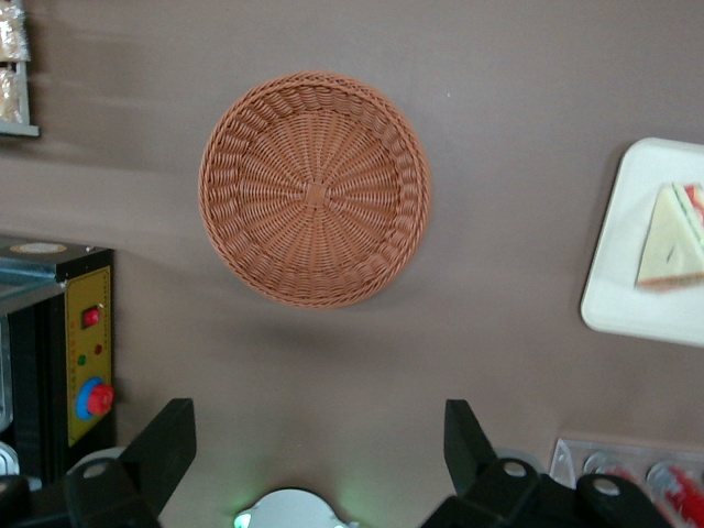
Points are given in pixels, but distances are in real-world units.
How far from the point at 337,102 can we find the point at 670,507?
73.7 centimetres

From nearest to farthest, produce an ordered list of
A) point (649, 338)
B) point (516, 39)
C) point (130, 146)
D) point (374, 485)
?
point (516, 39)
point (130, 146)
point (649, 338)
point (374, 485)

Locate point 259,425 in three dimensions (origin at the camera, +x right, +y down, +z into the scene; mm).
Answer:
(-150, 244, 667)

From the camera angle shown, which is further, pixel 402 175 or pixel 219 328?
pixel 219 328

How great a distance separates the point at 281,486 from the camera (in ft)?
2.27

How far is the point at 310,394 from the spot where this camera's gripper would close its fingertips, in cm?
51.2

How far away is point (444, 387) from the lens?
2.114 feet

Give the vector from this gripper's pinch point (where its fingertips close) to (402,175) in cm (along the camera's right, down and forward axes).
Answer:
(7.4, -17.5, 39.4)

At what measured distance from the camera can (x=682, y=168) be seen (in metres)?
0.56

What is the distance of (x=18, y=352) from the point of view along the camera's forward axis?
49.7cm

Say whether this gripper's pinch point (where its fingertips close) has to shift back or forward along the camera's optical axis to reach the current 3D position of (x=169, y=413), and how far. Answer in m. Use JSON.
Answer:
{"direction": "back", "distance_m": 0.030}

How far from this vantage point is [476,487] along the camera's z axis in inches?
3.86

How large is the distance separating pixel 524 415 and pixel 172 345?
0.55 m

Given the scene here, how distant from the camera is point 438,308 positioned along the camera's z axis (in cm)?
61.9

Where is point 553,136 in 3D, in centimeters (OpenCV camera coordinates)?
(26.4, -17.6, 56.4)

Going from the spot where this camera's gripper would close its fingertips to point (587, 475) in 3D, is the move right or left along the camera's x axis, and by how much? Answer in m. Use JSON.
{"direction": "right", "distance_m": 0.067}

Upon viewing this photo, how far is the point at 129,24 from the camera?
54.9 cm

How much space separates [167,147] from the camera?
1.902ft

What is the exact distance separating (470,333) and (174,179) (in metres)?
0.47

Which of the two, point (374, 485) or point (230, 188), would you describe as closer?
point (230, 188)

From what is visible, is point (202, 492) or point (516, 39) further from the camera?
point (202, 492)

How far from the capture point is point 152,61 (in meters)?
0.56

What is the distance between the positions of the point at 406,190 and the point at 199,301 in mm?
339

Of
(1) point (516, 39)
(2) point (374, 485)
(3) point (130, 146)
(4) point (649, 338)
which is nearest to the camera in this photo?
(1) point (516, 39)

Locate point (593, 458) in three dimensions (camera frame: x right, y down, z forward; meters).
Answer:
(0.369, 0.292, 0.656)

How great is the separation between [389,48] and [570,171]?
0.949 ft

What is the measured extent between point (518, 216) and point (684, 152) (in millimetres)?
226
